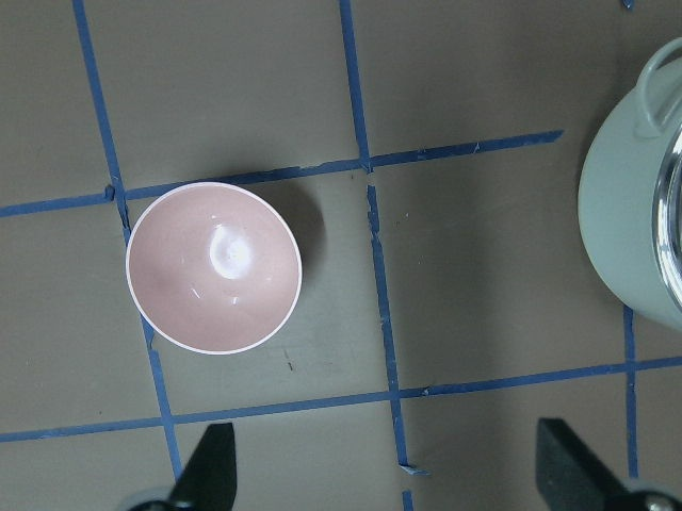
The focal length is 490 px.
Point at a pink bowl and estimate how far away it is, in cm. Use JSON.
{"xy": [214, 258], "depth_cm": 47.5}
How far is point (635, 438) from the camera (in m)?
0.511
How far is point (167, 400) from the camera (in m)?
0.513
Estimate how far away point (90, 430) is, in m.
0.521
